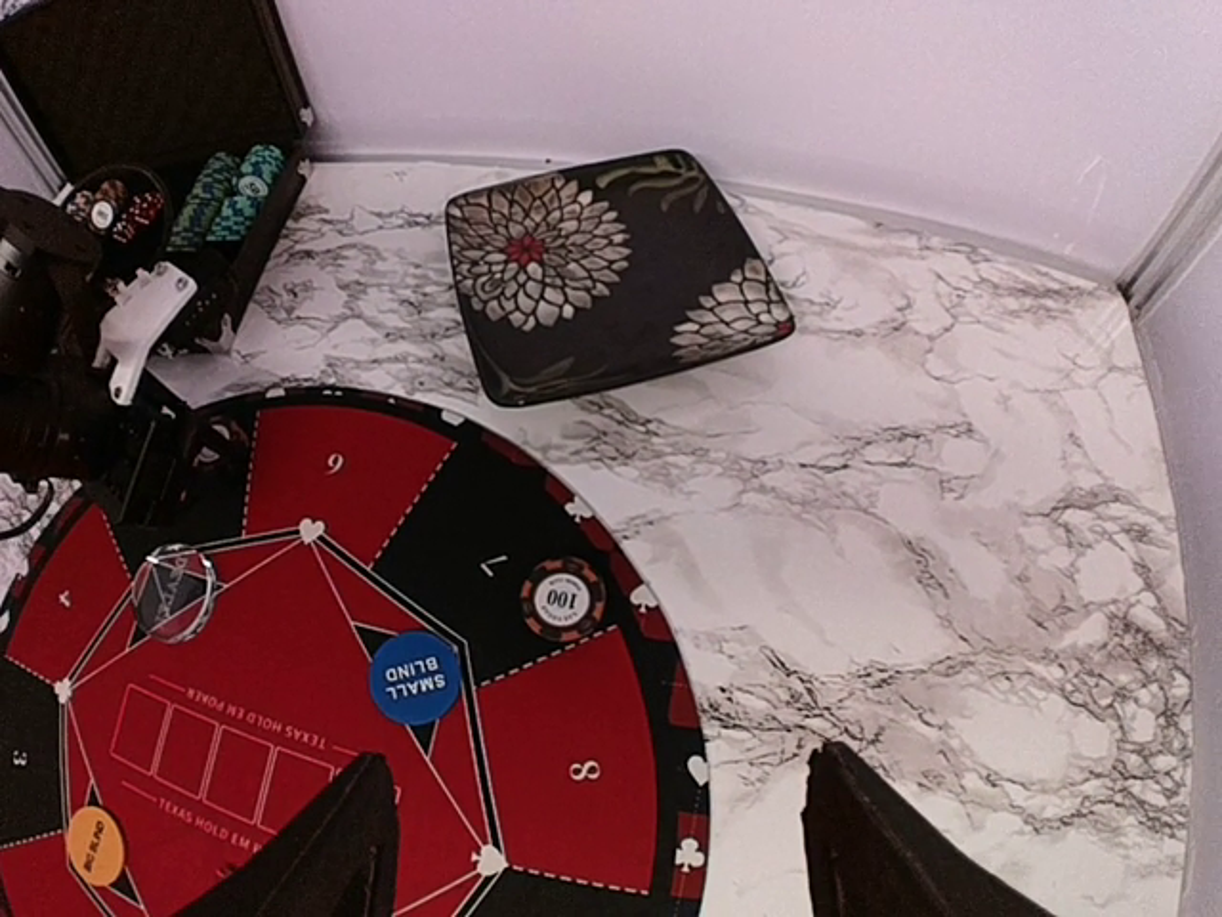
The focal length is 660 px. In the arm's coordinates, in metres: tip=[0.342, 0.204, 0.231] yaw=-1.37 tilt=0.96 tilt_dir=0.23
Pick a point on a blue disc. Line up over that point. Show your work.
Blue disc: pixel (413, 673)
Spot straight below the gripper: (615, 786)
Offset right in the picture ≈ -0.101 m
Offset up in the picture ≈ 0.054 m
Picture right, in the arm's axes = (cos(yaw), sin(yaw)) = (cos(-1.37), sin(-1.37)) = (0.199, -0.980)
Picture up, in the arm's axes = (-sin(yaw), cos(yaw)) = (0.980, 0.199)
Move = offset right × picture right + offset up × picture up = -0.101 × (0.199, -0.980) + 0.054 × (0.980, 0.199) = (0.033, 0.110) m
Target = tip + move = (0.342, 0.204) + (0.033, 0.110) = (0.375, 0.314) m
Distance to move = √(0.033² + 0.110²) = 0.115 m
Lined up before the move (within 0.02 m)? 0.115 ≥ 0.02, so no
